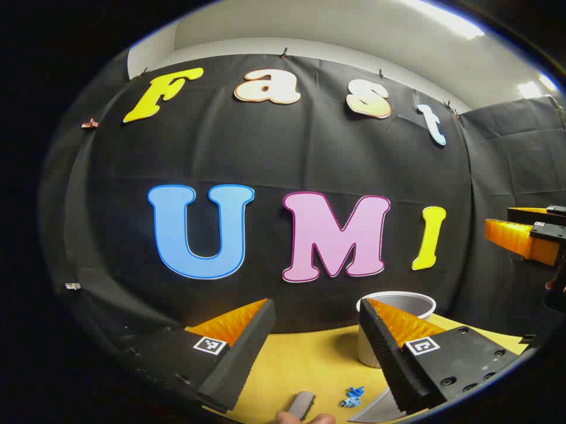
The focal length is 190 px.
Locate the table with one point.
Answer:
(307, 358)

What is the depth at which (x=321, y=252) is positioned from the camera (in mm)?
529

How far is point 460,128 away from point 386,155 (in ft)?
2.753

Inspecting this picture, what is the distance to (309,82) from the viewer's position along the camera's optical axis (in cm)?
58.2

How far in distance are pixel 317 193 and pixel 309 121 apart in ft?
0.920

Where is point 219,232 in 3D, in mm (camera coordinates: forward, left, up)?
(502, 180, -64)

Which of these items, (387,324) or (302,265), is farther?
(302,265)

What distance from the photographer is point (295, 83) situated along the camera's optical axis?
565mm

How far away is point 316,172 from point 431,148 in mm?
602

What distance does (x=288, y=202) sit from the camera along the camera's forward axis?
0.525 metres

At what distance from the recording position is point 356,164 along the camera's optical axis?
554 mm

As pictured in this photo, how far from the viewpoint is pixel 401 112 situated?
2.017 ft

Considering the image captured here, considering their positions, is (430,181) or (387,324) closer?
(387,324)

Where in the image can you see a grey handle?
[300, 404]

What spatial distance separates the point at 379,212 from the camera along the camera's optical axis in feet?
1.791

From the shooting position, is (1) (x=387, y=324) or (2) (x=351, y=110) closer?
(1) (x=387, y=324)

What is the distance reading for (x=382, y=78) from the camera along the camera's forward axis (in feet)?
2.091

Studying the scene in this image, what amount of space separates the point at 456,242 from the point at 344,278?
629mm

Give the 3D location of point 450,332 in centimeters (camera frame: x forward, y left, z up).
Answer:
(4.6, -7.9, -7.1)
